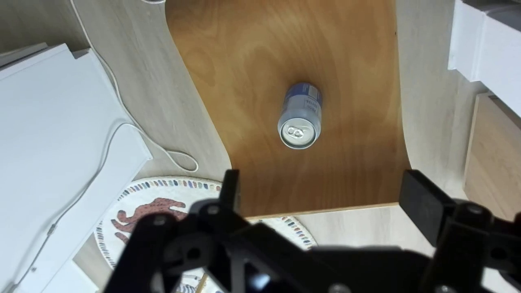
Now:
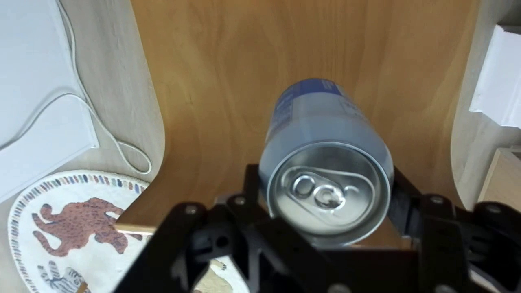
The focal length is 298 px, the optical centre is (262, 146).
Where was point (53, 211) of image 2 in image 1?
[127, 215]
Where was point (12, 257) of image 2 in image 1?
[102, 256]
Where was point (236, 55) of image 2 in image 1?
[264, 109]
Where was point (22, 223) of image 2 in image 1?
[105, 228]
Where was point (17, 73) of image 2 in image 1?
[88, 120]
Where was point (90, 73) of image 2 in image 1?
[135, 104]
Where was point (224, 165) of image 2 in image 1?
[267, 170]
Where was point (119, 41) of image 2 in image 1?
[152, 75]
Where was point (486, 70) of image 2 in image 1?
[456, 33]
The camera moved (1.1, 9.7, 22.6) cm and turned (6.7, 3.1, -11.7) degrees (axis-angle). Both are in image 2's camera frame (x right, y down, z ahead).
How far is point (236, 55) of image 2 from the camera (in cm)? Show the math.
In image 1: (264, 109)
Lens distortion: small
Corrected for the turn = (264, 109) rotated by (-6.7, -3.1, 11.7) degrees = (252, 143)
Disparity in y = 143 - 55 = 88 px
Pixels from centre = 143 - 146 = -3 px
Depth = (focal length × move down - pixels from centre × move ahead) / disparity = (298 × 9.7 - (-3) × 22.6) / 88 = (2890.6 - (-67.8)) / 88 = 2958.4 / 88 = 33.6 cm
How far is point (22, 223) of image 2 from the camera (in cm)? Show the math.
In image 1: (105, 228)
Lens distortion: small
Corrected for the turn = (105, 228) rotated by (-6.7, -3.1, 11.7) degrees = (60, 232)
Disparity in x = 60 - 22 = 38 px
Pixels from centre = 60 - 262 = -202 px
Depth = (focal length × move right - pixels from centre × move ahead) / disparity = (298 × 1.1 - (-202) × 22.6) / 38 = (327.8 - (-4565.2)) / 38 = 4893 / 38 = 128.8 cm
